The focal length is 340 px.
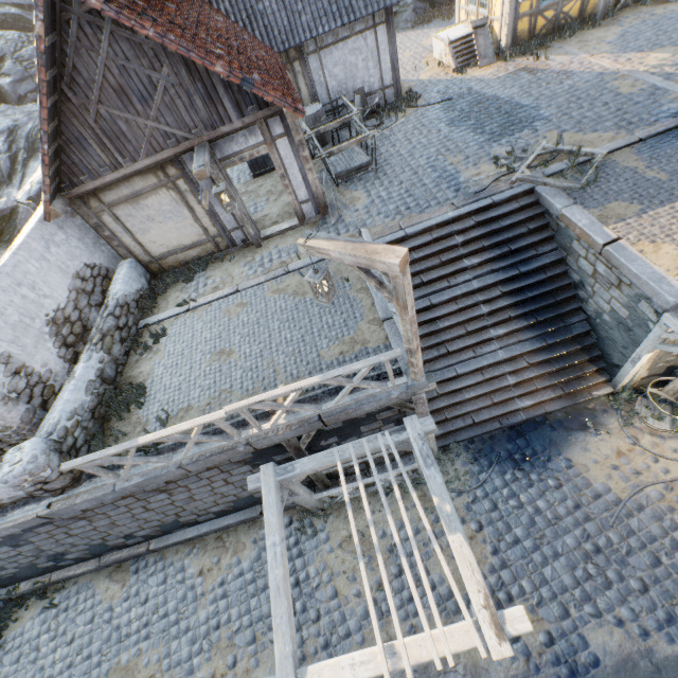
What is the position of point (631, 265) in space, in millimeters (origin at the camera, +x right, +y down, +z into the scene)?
(5529, -1390, 6398)

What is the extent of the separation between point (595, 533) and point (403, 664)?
5066 millimetres

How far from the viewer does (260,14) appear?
33.2ft

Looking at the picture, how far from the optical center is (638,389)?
8125mm

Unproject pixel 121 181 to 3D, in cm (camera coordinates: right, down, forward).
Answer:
(-518, -375, 807)

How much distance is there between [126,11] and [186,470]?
318 inches

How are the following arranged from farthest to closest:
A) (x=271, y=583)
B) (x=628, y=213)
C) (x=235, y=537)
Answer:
(x=235, y=537) → (x=628, y=213) → (x=271, y=583)

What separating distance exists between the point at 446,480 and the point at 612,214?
688cm

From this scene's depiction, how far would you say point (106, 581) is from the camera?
350 inches

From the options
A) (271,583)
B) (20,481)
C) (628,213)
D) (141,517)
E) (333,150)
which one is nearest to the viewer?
(271,583)

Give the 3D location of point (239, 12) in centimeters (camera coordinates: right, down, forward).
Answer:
(-296, -978, 1014)

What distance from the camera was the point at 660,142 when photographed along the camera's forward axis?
8.08 metres

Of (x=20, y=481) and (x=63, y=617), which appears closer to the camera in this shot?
(x=20, y=481)

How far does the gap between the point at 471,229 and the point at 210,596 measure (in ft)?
36.0

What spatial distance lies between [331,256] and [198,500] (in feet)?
22.3

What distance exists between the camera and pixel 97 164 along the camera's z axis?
748 cm

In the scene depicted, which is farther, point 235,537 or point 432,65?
point 432,65

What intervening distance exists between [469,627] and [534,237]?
315 inches

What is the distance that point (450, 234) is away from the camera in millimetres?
8531

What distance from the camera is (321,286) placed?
4832mm

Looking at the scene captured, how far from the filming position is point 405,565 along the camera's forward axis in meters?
4.84

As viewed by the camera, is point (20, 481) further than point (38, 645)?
No

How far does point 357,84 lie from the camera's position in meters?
12.2
